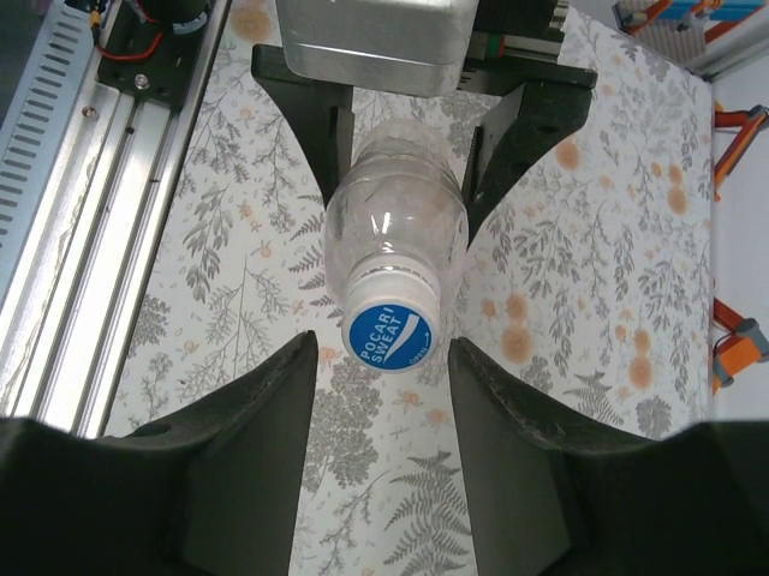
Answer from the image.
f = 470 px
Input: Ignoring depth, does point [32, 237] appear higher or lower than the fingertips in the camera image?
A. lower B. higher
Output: B
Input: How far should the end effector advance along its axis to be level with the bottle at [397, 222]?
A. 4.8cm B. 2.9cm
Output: A
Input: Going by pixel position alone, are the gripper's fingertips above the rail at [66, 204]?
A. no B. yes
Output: A
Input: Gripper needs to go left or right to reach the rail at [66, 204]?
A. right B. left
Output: B
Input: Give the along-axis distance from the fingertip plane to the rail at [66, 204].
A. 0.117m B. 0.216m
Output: B
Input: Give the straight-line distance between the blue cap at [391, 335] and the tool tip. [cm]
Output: 0.5cm
